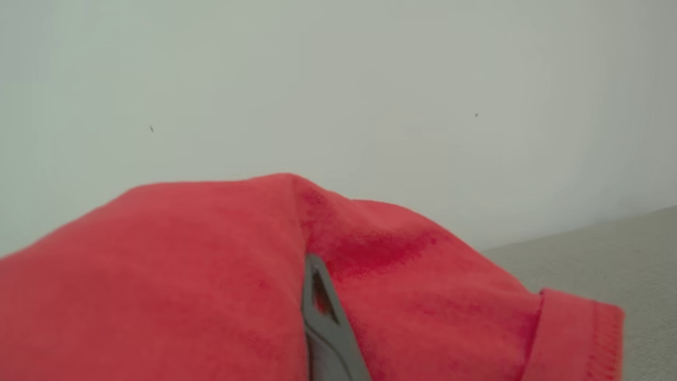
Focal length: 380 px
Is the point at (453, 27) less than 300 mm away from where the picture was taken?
No
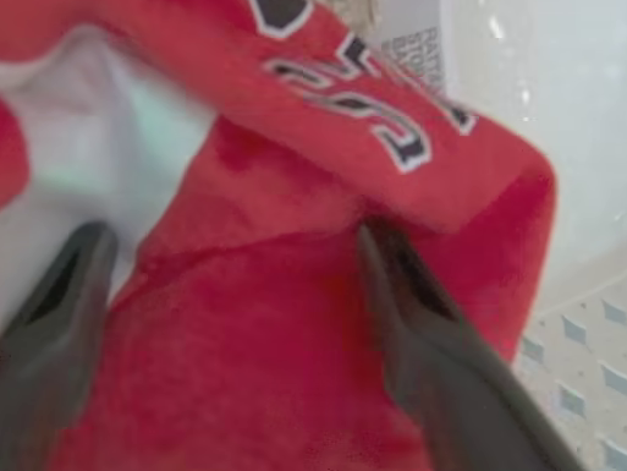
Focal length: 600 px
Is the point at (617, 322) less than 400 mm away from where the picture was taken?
Yes
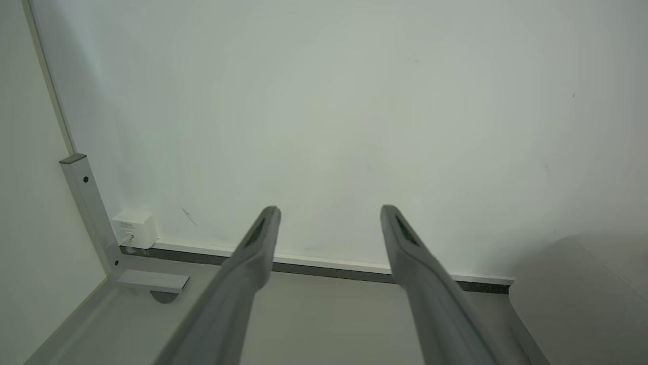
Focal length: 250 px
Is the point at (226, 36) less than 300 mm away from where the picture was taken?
No
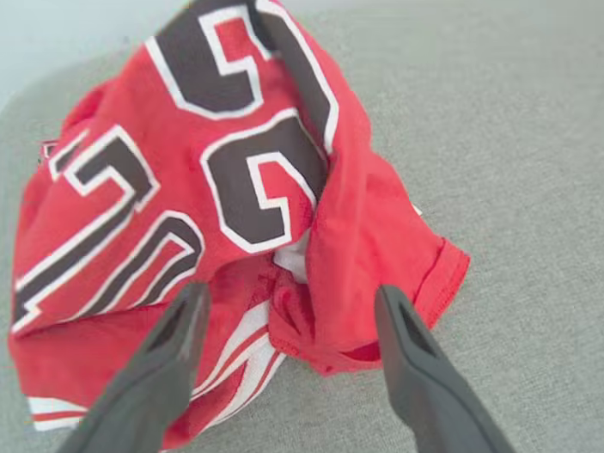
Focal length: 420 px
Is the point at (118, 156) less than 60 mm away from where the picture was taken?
No
